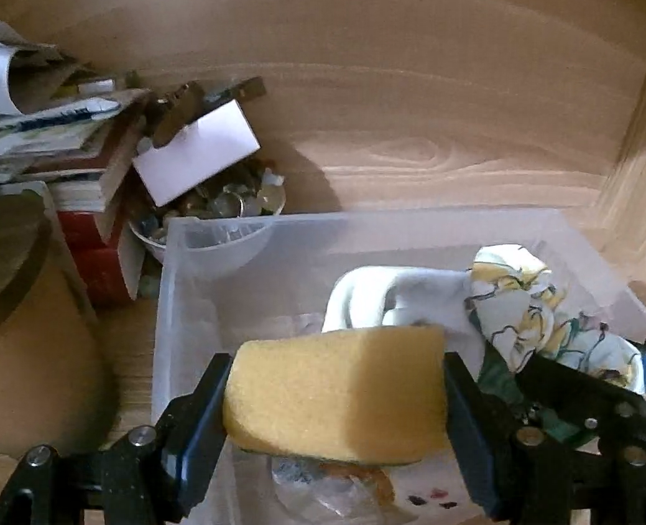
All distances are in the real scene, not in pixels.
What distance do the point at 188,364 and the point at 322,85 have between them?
0.217 m

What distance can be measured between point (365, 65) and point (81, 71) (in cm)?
20.6

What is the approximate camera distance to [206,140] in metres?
0.205

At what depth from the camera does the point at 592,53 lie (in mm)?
269

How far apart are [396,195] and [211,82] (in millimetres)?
190

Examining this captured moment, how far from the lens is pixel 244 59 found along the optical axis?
0.241 m

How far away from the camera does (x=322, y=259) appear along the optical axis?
0.720ft

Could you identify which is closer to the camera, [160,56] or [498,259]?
[498,259]

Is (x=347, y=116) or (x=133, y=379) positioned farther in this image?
(x=347, y=116)

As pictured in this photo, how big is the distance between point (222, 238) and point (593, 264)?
230 mm

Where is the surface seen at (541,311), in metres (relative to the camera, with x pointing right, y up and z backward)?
(0.077, -0.017, -0.118)

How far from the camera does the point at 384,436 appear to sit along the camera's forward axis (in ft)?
0.292

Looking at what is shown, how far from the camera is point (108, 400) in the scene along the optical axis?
16.9cm

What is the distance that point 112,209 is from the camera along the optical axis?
0.669ft

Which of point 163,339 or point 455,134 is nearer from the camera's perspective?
point 163,339

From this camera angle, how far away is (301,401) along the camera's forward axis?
9.4 cm

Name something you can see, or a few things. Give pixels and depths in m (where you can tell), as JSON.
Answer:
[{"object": "white cloth", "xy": [389, 297], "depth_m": 0.128}, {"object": "clear plastic bin", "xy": [189, 297]}, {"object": "yellow sponge", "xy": [336, 391], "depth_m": 0.095}]

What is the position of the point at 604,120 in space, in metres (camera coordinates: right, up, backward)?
(0.314, 0.162, -0.324)
